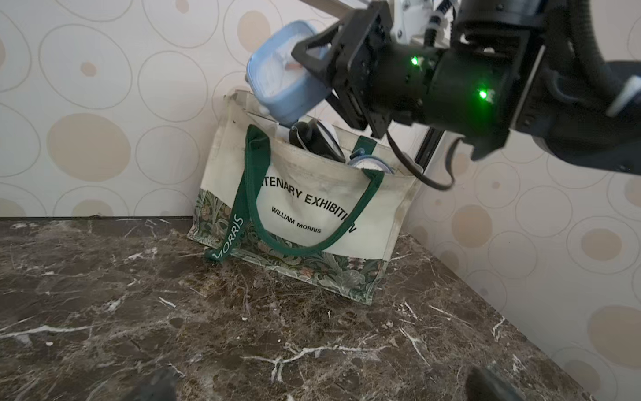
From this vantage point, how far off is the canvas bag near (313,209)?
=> Estimated at 16.4 inches.
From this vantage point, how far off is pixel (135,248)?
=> Estimated at 17.8 inches.
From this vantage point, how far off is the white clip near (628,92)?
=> Estimated at 6.4 inches.
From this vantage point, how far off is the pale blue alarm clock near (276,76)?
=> Estimated at 11.6 inches.
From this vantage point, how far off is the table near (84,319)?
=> Estimated at 13.1 inches.
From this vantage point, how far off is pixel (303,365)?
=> Estimated at 14.7 inches.
